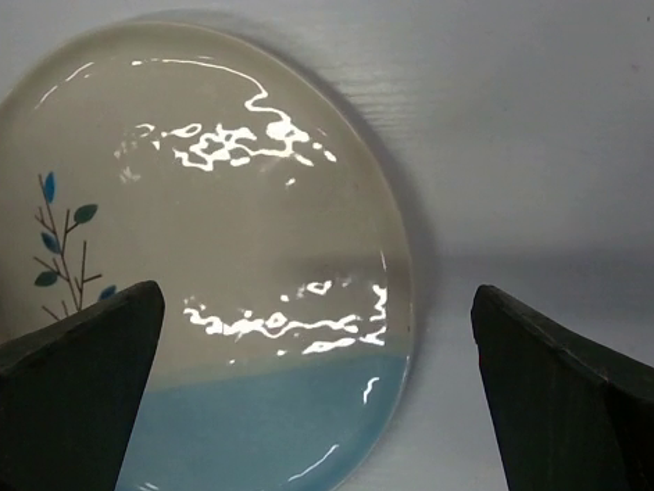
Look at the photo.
Tell which is farther away: the spot at [97, 244] or the spot at [442, 233].
a: the spot at [97, 244]
b: the spot at [442, 233]
a: the spot at [97, 244]
Tell which is farther away: the spot at [42, 139] or the spot at [399, 138].
a: the spot at [399, 138]
b: the spot at [42, 139]
b: the spot at [42, 139]
Tell which is farther away: the spot at [210, 293] or the spot at [568, 74].
a: the spot at [568, 74]
b: the spot at [210, 293]
b: the spot at [210, 293]
